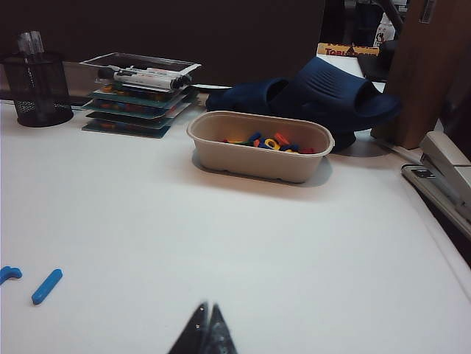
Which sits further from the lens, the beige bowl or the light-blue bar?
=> The beige bowl
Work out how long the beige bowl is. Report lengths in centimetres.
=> 16.7 centimeters
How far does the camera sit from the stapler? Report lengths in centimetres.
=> 40.0 centimeters
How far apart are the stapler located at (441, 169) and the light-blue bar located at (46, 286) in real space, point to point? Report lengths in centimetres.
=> 42.6 centimeters
